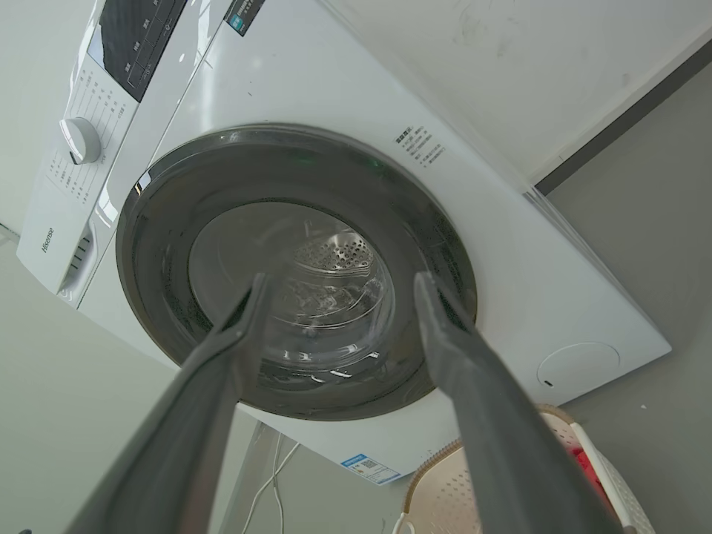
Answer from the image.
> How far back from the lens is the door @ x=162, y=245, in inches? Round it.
19 inches
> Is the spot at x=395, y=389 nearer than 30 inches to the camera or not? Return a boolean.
True
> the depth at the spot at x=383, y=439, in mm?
703 millimeters
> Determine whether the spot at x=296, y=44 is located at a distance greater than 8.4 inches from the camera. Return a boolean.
True
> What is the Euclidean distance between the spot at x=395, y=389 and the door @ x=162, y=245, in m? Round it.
0.40 meters
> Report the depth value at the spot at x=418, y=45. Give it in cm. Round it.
84 centimeters
